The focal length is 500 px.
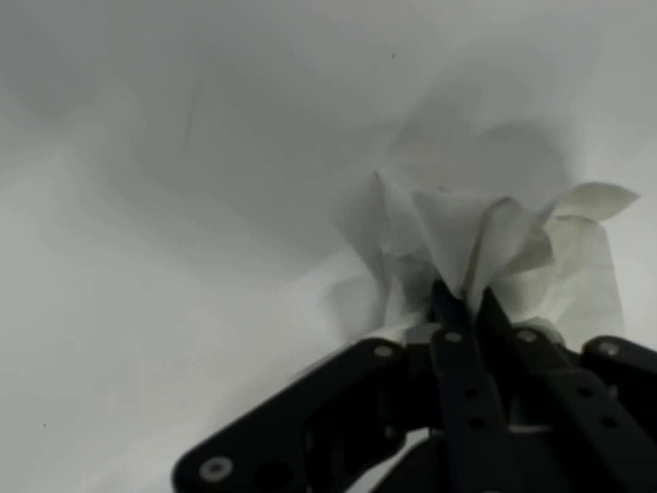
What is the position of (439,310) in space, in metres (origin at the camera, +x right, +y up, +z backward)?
(0.033, -0.019, -0.147)

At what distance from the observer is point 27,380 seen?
19.1 cm

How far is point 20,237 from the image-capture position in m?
0.171

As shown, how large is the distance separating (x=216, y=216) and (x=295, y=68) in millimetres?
53

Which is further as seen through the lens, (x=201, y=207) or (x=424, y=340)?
(x=201, y=207)

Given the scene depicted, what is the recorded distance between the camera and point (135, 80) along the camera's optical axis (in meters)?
0.152

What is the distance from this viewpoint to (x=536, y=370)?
10.5 centimetres

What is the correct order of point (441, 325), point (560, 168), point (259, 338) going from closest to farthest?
point (441, 325) → point (560, 168) → point (259, 338)

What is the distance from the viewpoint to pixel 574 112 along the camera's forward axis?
151mm

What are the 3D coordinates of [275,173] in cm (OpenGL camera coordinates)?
(-1.6, 2.3, -15.9)

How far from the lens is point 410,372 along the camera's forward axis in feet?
0.396

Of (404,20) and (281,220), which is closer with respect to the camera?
(404,20)

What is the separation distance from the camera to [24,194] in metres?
0.165

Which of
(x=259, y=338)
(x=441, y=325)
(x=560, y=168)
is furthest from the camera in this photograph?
(x=259, y=338)

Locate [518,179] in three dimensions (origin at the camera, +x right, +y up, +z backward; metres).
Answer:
(0.061, 0.022, -0.158)

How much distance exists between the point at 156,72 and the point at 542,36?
0.113 m

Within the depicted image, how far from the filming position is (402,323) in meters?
0.168

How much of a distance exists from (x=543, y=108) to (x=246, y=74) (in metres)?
0.090

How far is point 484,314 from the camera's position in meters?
0.140

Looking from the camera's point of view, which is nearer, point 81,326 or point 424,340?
point 424,340

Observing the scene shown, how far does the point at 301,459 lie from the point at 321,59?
10.8 cm

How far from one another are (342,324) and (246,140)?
0.071 metres

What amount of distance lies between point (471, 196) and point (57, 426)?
0.175 meters
